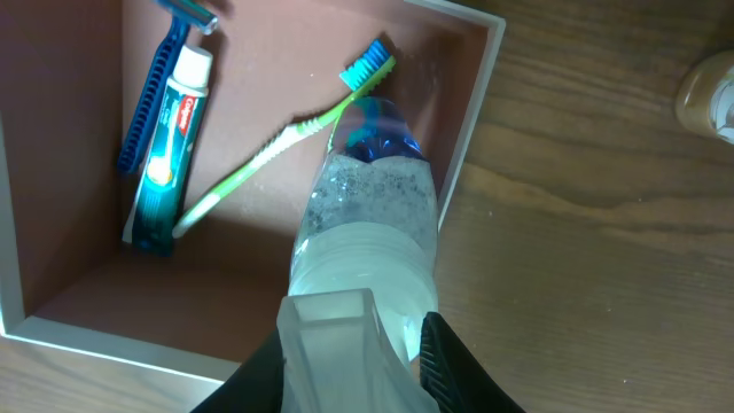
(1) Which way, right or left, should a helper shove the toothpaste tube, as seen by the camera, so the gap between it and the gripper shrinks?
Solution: right
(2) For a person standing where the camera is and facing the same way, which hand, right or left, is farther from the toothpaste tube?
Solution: right
